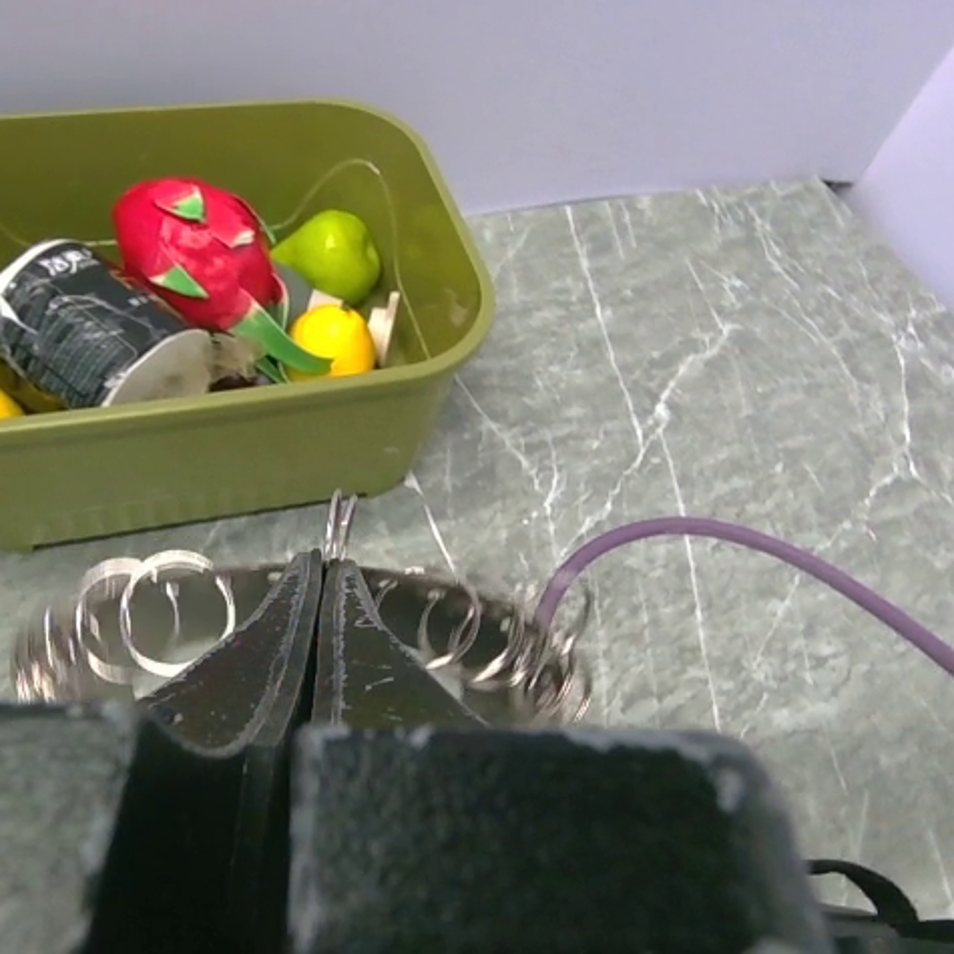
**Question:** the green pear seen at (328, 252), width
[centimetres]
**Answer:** Around 7.4 cm

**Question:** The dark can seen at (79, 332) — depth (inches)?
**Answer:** Around 17.1 in

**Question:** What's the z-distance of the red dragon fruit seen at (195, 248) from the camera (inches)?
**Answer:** Around 19.6 in

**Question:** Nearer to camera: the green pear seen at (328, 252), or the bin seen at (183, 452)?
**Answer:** The bin

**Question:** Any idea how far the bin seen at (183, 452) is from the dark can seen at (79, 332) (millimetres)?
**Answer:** Around 88 mm

